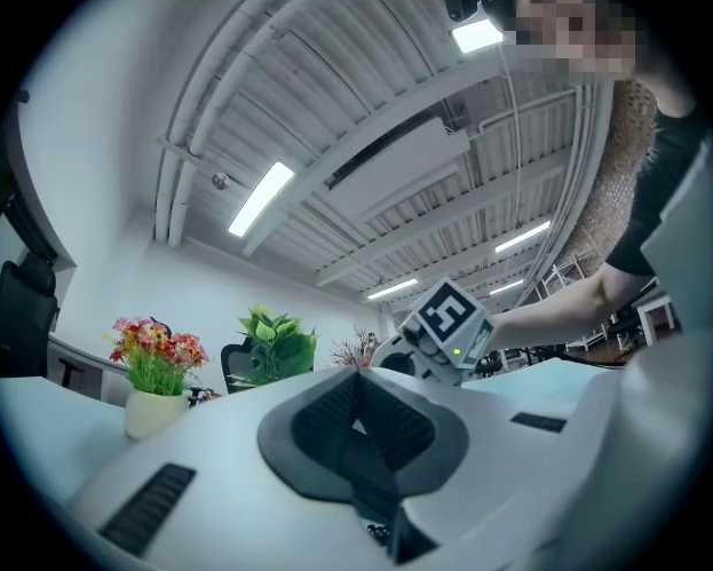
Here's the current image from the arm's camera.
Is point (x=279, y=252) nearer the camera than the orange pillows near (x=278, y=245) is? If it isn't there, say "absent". absent
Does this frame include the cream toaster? No.
